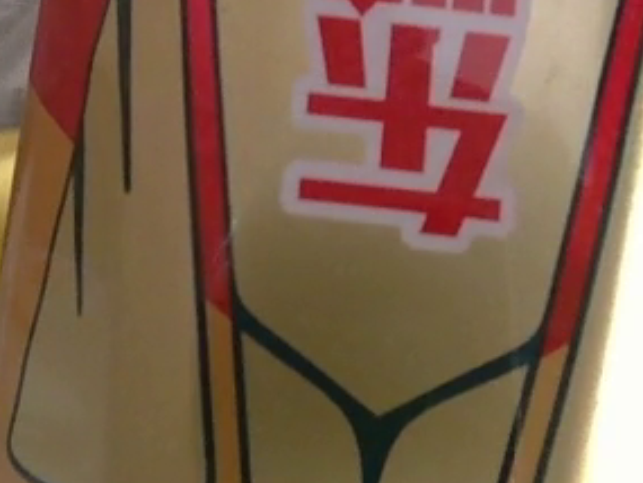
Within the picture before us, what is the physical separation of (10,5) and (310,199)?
63.6 centimetres

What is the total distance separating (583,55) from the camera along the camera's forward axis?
0.210 ft

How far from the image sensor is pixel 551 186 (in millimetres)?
64

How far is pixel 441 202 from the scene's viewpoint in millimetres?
63

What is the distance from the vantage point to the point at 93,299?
6.5 cm

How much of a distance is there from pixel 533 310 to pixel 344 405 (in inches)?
0.60

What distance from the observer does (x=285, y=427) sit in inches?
2.48

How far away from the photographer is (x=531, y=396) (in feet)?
0.211

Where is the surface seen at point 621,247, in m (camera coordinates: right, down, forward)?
(0.022, 0.000, 0.065)

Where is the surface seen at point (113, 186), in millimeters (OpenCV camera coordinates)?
(-15, -4, 64)

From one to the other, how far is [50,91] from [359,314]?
2.9 cm

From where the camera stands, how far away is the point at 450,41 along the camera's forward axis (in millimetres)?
63

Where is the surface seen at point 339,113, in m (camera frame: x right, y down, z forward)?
(0.001, -0.009, 0.063)

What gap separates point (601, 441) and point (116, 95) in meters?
0.043

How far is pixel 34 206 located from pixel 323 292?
0.078 feet

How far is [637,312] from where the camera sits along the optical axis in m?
0.066

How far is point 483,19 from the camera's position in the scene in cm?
6.3
